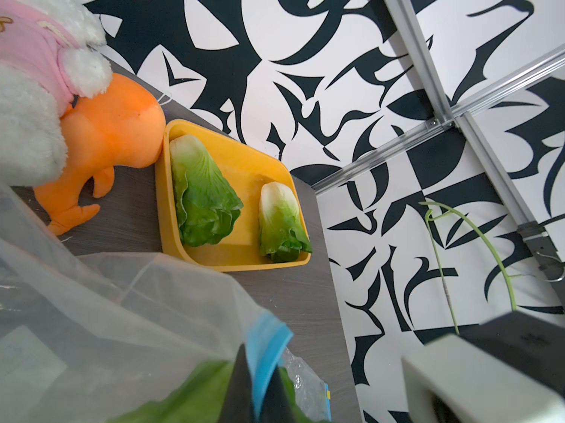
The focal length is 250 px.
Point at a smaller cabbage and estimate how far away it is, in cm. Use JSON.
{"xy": [281, 224], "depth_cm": 50.3}
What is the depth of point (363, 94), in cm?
60.3
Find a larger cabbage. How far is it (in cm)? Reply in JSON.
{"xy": [204, 202], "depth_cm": 34.1}
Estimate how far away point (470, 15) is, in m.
0.467
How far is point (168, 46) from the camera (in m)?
0.459
